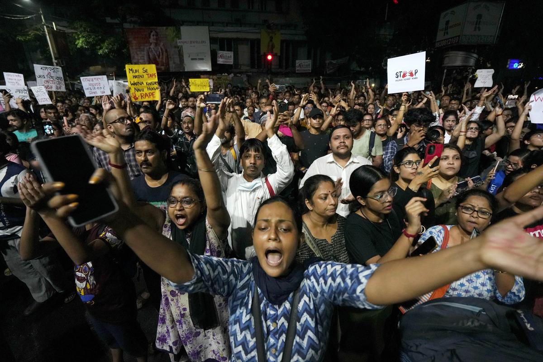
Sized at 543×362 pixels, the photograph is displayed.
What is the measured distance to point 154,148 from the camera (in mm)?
2811

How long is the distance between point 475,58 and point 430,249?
74.2 ft

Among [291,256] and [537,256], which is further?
[291,256]

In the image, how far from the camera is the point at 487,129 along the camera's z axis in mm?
5191

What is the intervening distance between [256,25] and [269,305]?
33012 millimetres

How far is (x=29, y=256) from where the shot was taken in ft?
6.47

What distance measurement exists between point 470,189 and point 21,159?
6065mm

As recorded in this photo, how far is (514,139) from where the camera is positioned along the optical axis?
4.59 m

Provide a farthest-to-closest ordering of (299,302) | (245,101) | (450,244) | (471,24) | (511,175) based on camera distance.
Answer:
(471,24), (245,101), (511,175), (450,244), (299,302)

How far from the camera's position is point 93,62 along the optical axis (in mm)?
24344

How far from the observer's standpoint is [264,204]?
154cm

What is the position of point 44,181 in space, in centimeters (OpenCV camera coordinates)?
(-328, 1, 383)

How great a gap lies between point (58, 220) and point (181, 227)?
2.74 ft

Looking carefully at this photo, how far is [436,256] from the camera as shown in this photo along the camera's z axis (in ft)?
3.08

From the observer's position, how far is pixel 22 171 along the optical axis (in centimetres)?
284

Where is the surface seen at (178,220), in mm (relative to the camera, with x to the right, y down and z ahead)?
(-724, 308, 2066)

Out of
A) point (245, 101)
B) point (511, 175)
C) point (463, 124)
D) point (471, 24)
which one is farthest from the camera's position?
point (471, 24)

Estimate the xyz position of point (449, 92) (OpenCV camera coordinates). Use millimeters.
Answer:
(8043, -3996, 11992)

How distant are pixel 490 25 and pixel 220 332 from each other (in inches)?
1072

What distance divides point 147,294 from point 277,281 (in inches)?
113

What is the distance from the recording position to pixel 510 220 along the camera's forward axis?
2.99ft

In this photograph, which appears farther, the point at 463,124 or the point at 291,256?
the point at 463,124

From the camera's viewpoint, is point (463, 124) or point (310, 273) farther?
point (463, 124)
